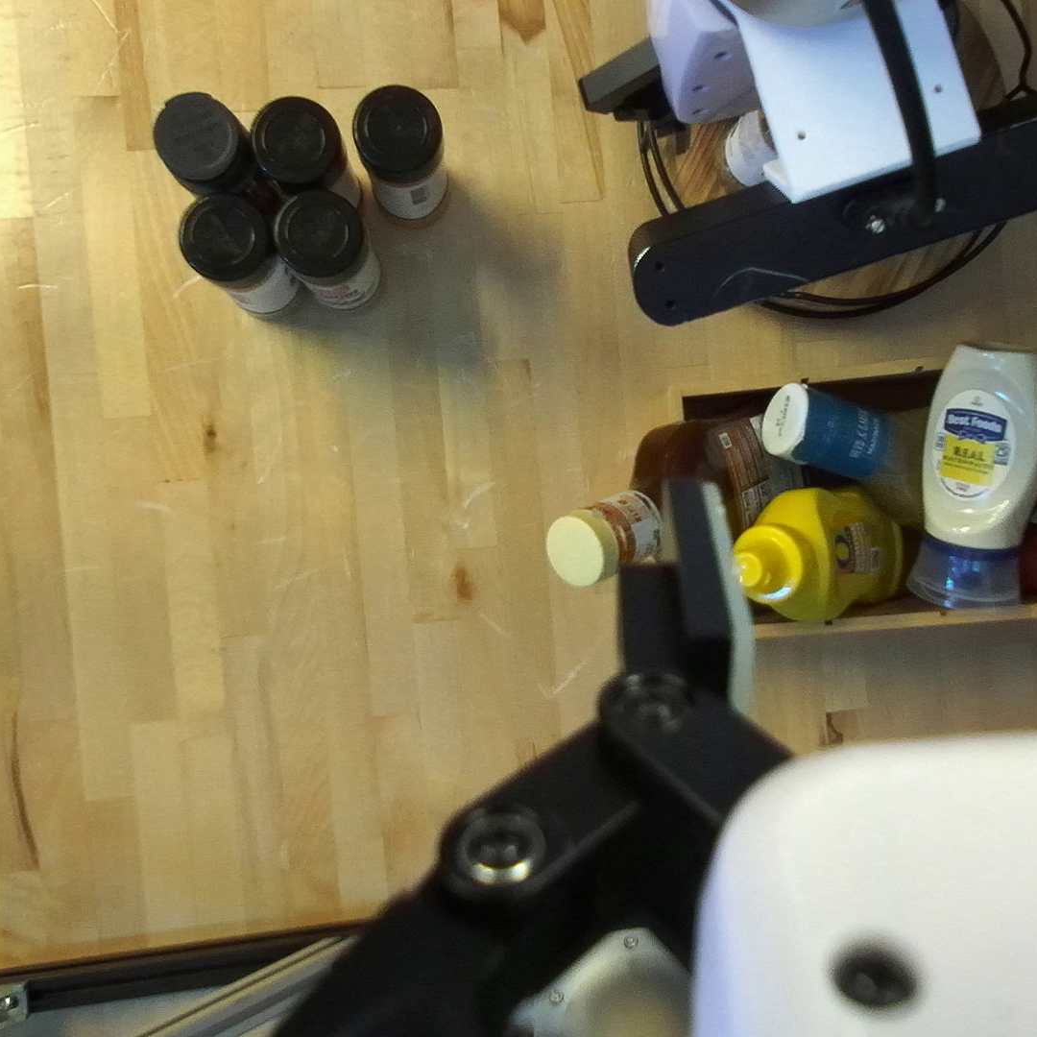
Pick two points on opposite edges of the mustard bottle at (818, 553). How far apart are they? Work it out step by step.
True size ≈ 7.1 cm
Edge pixels: (806, 489), (832, 619)
Size in the image = sqrt((832 - 806)^2 + (619 - 489)^2) = 133 px
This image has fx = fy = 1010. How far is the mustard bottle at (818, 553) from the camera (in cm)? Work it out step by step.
Depth = focal length * true size / size in the image = 1010 * 7.1 / 133 = 53.9 cm
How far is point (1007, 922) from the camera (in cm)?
7.4
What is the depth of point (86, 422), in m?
0.596
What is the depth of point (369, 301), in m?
0.613
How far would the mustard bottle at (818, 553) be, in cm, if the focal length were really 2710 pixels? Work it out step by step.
Depth = focal length * true size / size in the image = 2710 * 7.1 / 133 = 144.7 cm
